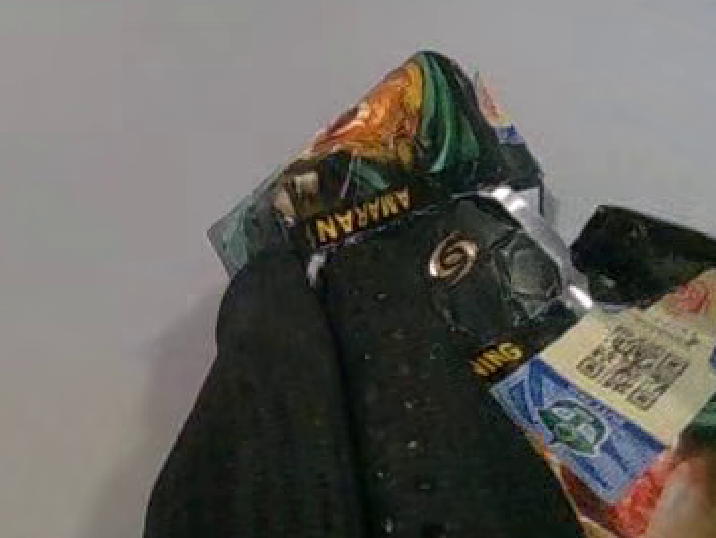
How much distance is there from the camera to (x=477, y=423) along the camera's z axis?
0.221 ft

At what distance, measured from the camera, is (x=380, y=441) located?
64 mm

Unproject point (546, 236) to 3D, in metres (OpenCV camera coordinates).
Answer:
(0.025, -0.004, 0.116)

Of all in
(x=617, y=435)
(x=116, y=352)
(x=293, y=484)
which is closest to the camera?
(x=293, y=484)

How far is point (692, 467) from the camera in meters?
0.10

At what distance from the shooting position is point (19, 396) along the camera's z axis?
137 millimetres

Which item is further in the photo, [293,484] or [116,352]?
[116,352]

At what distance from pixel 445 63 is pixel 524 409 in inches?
1.91

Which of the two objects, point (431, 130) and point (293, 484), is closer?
point (293, 484)

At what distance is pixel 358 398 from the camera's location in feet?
0.23

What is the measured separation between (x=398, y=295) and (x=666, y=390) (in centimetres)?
3.8

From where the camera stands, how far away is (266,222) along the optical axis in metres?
0.11

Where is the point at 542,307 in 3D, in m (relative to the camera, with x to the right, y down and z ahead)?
(0.023, 0.005, 0.111)

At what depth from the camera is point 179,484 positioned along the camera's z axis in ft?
0.20

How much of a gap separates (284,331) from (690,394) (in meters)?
0.06

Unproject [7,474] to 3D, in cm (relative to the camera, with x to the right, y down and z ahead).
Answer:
(-5.6, 3.3, 12.8)

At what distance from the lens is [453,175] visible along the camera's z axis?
0.378 feet

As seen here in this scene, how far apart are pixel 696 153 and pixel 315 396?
137 mm

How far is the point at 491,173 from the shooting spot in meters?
0.12

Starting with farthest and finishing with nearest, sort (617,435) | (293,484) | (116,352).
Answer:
(116,352), (617,435), (293,484)

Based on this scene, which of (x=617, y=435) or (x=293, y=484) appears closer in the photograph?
(x=293, y=484)

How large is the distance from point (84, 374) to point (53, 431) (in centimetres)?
1.1
